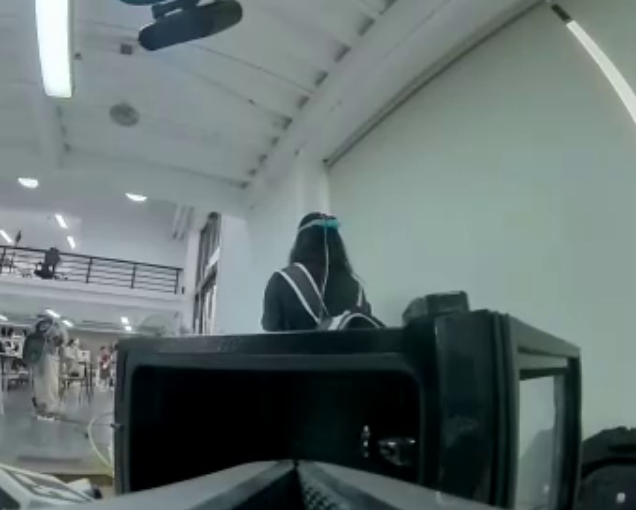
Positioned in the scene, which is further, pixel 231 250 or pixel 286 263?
pixel 231 250

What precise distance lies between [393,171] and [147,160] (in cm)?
236.4

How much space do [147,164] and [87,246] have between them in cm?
510.9

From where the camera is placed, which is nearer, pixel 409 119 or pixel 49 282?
pixel 409 119

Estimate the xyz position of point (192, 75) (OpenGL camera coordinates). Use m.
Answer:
(-0.861, 1.332, -1.851)

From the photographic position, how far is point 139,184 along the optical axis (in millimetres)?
2590

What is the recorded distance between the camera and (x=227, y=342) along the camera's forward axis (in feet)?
0.823

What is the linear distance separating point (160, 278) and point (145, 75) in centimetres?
669.0

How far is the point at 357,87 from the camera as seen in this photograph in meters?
1.788

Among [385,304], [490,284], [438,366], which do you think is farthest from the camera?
[385,304]

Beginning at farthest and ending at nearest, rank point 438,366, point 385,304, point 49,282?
1. point 49,282
2. point 385,304
3. point 438,366

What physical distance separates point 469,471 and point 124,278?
27.445 feet

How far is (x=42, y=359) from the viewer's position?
2.603 m

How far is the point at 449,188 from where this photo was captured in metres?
1.343

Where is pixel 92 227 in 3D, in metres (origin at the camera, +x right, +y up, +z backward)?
(-5.539, 0.944, -5.969)

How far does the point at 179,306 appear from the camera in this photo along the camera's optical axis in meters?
7.189

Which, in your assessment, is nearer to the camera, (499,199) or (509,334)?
(509,334)

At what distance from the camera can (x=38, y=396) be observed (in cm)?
242.6

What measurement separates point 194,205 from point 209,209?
0.169 m

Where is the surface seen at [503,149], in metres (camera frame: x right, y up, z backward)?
(0.800, 0.491, -1.139)

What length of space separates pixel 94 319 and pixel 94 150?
5.629 m

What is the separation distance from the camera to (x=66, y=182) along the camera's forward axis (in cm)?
230.0

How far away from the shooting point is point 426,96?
1584 millimetres
